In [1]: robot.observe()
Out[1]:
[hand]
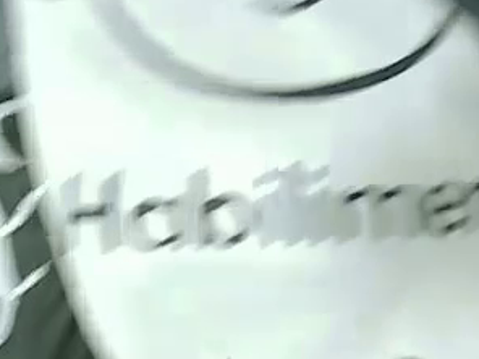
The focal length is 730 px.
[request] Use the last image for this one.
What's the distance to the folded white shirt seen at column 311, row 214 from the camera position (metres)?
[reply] approx. 0.176 m
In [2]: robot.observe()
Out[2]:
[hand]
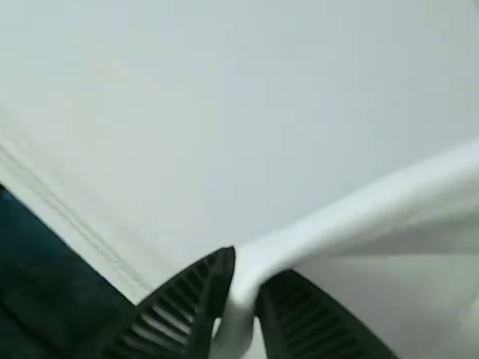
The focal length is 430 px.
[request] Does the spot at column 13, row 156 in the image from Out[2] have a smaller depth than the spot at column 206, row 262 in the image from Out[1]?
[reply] no
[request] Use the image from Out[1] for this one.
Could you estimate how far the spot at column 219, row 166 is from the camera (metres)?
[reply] approx. 0.176 m
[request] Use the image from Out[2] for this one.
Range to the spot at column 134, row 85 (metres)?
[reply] approx. 0.493 m
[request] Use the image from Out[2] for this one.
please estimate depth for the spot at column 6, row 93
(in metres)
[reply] approx. 0.503 m
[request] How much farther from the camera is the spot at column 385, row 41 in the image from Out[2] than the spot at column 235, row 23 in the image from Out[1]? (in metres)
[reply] 0.300 m
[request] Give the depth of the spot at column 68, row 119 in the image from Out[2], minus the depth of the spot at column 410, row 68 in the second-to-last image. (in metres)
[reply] 0.320 m
